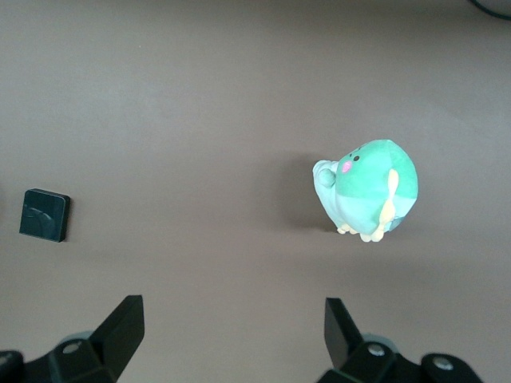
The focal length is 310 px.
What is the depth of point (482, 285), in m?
0.574
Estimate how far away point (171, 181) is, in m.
0.551
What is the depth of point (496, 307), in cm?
57.8
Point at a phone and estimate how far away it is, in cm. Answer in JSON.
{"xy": [45, 214], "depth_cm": 54.4}
